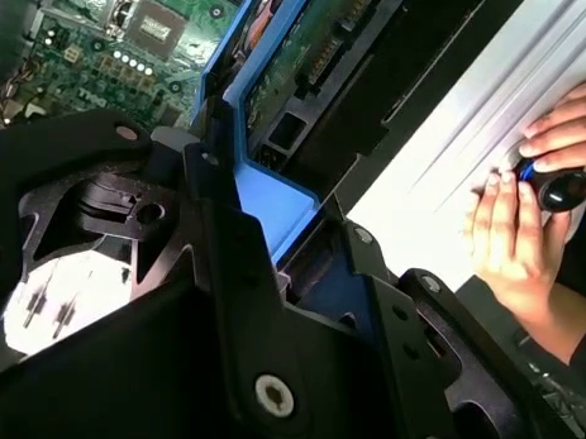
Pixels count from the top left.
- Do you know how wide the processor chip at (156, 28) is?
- 4.1 cm
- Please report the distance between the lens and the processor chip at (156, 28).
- 42.2 cm
